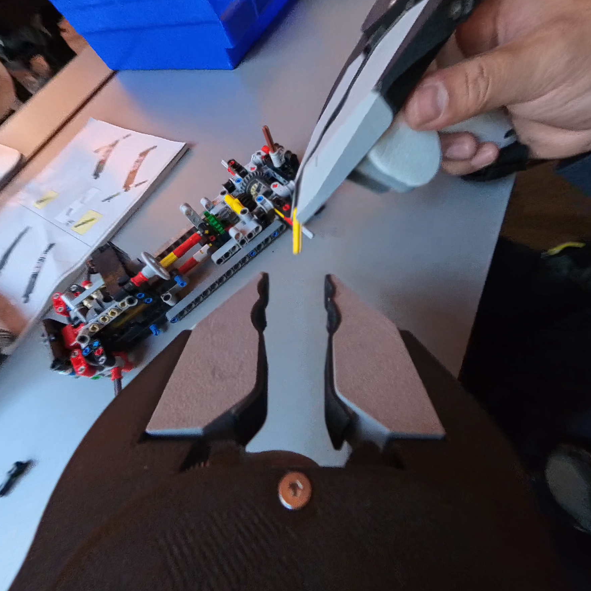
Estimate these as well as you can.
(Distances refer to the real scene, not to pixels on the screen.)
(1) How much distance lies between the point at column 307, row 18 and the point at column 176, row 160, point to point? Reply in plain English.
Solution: Just about 0.274 m.
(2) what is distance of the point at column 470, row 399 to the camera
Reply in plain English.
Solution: 0.070 m, roughly.
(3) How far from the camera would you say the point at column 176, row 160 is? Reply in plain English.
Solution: The camera is 0.308 m from the point at column 176, row 160.
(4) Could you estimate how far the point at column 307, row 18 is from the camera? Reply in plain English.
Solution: That's 0.372 m.
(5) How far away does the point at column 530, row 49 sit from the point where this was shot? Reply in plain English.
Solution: Its depth is about 0.118 m.
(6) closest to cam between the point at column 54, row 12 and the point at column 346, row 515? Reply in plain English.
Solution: The nearer one is the point at column 346, row 515.
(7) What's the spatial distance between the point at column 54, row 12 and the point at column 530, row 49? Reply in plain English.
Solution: Around 2.479 m.
